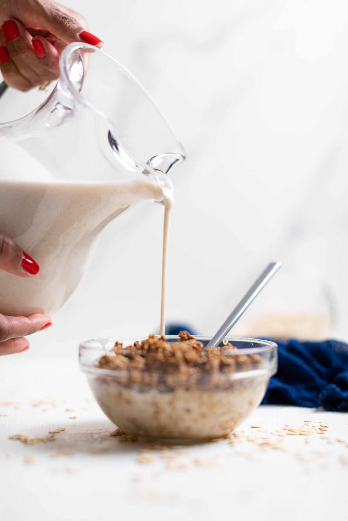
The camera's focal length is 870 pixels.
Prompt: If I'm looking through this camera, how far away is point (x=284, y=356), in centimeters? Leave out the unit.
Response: 81.5

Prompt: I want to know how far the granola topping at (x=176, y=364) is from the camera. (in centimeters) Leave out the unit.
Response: 57.7

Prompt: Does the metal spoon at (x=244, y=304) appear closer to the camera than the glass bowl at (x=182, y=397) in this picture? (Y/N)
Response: N

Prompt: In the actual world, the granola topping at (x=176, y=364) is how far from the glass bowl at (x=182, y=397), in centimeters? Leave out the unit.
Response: 2.2

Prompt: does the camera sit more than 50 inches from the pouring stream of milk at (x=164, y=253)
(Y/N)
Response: N

